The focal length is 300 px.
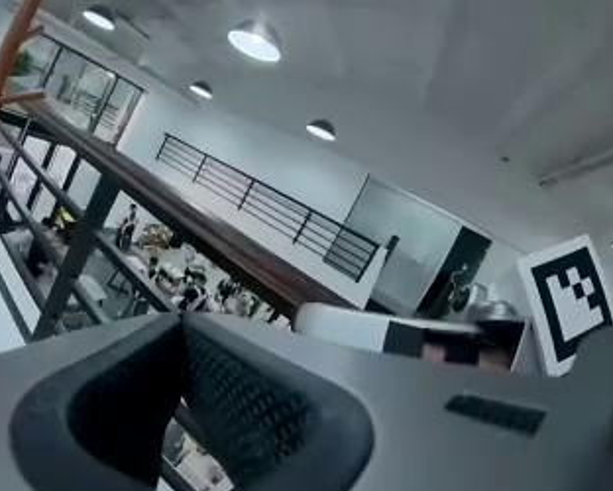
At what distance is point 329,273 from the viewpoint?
687.9 centimetres

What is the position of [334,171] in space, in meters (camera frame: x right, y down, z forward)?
(0.647, -1.531, 6.507)

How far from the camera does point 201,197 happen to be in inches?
270.16

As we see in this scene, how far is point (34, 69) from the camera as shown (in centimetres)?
332.4

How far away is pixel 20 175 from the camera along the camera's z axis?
4.05 meters

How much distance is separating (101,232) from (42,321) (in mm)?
406

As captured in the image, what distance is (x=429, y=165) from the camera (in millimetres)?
6081

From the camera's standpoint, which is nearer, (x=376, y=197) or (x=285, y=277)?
(x=285, y=277)

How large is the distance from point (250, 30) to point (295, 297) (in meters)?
2.50

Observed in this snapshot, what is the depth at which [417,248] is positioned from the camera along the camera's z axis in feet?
23.16

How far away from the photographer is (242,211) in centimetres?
684.3

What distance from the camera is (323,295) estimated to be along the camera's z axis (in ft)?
1.98

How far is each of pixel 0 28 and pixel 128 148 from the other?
4.65 m

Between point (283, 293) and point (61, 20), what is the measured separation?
5990mm

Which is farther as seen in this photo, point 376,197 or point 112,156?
point 376,197

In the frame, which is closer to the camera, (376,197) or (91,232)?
(91,232)

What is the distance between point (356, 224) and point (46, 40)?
777.7 cm

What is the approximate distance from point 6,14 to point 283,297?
611.2 centimetres

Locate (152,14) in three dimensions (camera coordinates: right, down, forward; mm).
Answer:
(-2484, -4198, 3822)

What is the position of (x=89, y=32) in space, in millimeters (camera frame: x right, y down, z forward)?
(-3615, -3805, 3393)

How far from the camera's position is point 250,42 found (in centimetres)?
230.1
